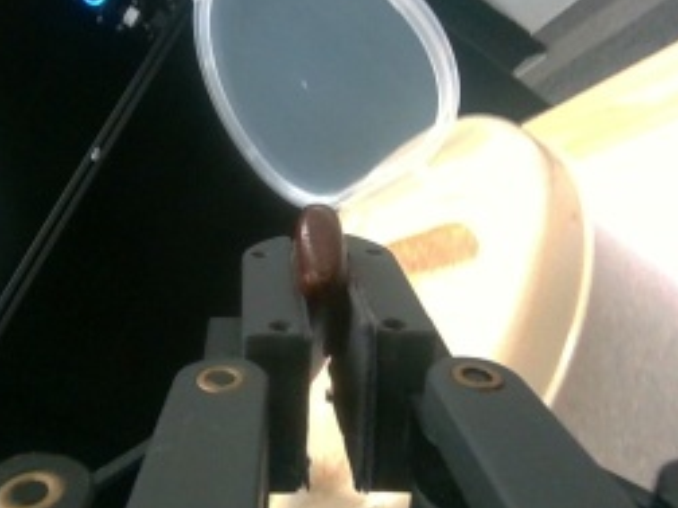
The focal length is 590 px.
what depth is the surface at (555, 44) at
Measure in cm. That's 200.8cm.
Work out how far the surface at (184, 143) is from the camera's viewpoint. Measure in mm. I'd say 1364mm.
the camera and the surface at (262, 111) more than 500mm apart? Nope.
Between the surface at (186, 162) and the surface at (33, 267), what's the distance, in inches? Straight line: 16.8in.
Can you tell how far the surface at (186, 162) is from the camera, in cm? Maybe 135.9cm.
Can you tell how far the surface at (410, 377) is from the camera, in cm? I'd estimate 8.0cm.
